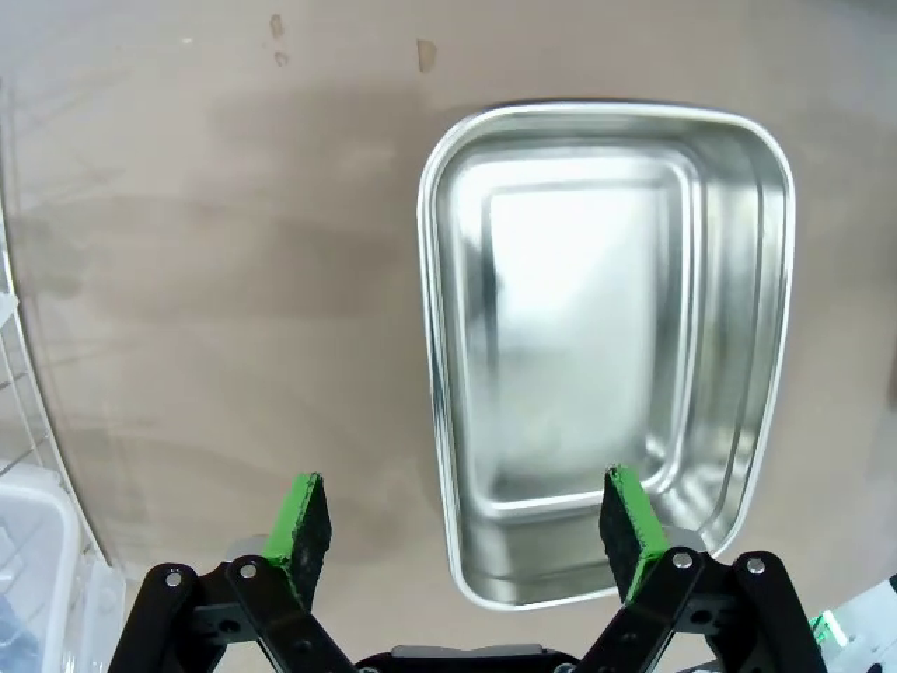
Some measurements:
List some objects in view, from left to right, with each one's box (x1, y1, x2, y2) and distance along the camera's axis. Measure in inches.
1. white wire rack: [0, 198, 108, 562], 8.3 in
2. stainless steel tray: [418, 102, 795, 610], 8.0 in

